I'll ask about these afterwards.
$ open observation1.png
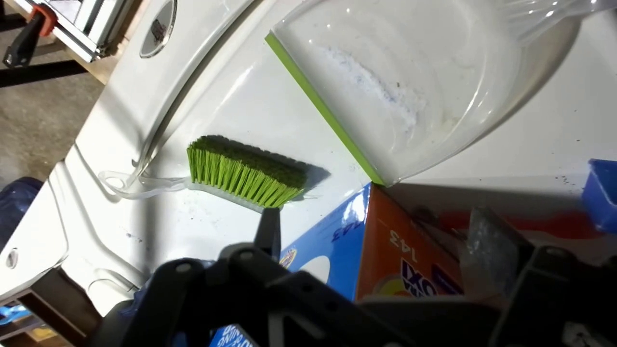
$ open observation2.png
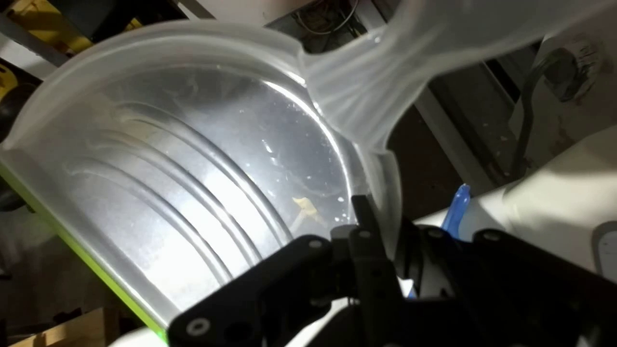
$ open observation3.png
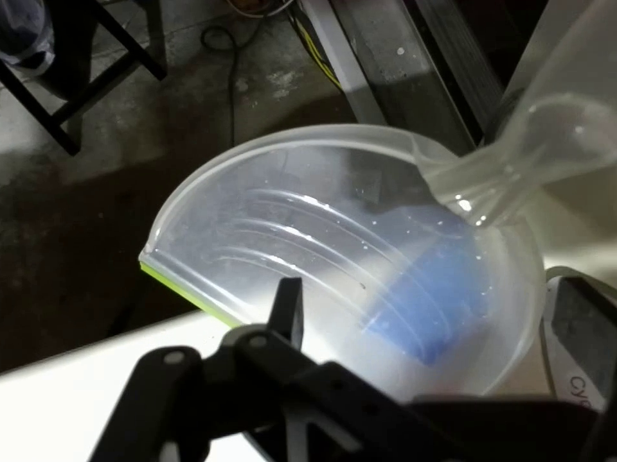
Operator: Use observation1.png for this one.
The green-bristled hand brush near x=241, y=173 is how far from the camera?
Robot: 16.1 inches
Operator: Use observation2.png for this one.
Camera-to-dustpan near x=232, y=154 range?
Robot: 7.9 inches
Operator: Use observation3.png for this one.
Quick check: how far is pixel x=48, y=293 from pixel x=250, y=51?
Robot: 35.2 inches
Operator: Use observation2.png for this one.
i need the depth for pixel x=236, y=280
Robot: 4.0 inches
